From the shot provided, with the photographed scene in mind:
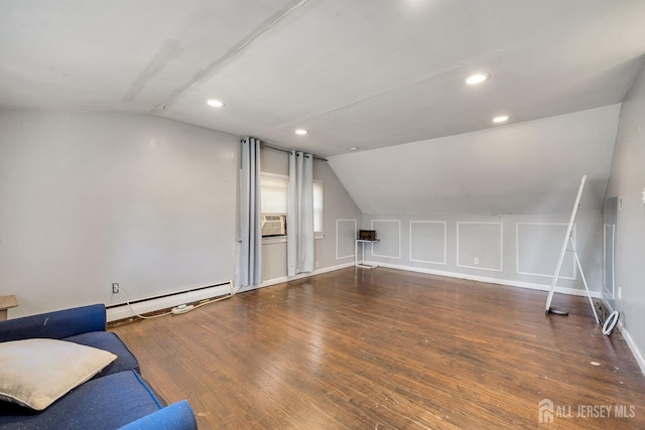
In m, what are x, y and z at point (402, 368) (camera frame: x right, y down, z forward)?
(0.65, 1.24, 2.22)

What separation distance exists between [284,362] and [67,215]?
2686mm

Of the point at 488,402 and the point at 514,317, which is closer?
the point at 488,402

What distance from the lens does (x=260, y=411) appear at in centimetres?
174

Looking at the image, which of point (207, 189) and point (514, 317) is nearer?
point (514, 317)

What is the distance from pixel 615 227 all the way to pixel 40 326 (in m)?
5.20

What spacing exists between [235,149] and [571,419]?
444 cm

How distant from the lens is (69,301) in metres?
2.87

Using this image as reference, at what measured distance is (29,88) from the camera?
2.20 meters

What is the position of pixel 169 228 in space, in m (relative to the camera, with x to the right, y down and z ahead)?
(-1.98, 0.17, 3.56)

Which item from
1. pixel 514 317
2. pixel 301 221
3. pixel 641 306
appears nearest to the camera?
pixel 641 306

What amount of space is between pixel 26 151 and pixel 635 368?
5.64 metres

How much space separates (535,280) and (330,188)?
3.97 meters

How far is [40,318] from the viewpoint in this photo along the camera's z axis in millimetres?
1686

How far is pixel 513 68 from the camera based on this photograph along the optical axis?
214cm

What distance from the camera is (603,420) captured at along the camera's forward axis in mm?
1655

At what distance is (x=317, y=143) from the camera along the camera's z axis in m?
4.54

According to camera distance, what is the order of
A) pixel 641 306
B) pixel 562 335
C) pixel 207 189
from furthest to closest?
1. pixel 207 189
2. pixel 562 335
3. pixel 641 306

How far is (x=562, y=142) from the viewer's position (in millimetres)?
3389

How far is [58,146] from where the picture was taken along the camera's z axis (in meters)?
2.79

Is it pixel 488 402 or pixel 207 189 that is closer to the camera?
pixel 488 402

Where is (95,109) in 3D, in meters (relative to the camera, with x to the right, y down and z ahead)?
(-2.39, -1.11, 2.89)

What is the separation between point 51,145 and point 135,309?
1.97 m
